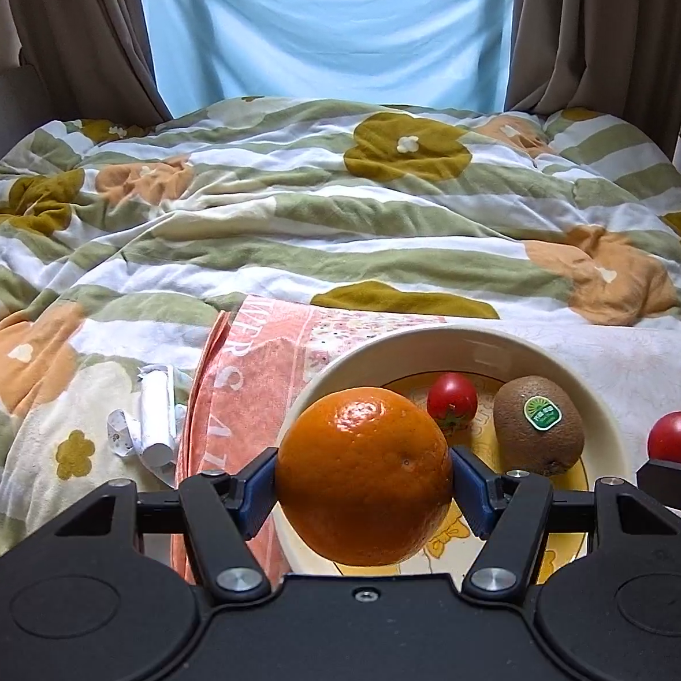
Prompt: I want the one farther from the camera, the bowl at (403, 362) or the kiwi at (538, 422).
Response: The bowl

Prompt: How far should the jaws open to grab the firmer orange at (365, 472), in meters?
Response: Approximately 0.054 meters

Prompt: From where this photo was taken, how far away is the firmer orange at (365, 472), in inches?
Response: Approximately 4.7 inches

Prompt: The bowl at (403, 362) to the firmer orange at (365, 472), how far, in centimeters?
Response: Approximately 16.2 centimeters

